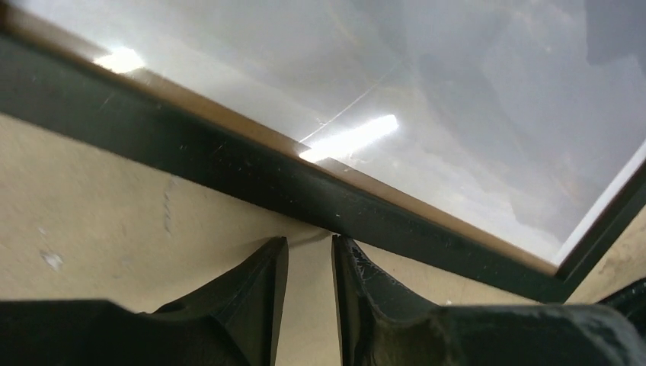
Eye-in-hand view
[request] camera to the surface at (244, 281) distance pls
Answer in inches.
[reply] 3.5
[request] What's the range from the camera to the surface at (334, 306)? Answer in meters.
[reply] 0.179
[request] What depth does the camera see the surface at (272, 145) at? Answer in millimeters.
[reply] 128
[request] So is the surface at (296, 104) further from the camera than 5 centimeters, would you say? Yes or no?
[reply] Yes.
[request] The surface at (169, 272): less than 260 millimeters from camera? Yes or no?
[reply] Yes.
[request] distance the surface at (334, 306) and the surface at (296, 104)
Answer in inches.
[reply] 4.4
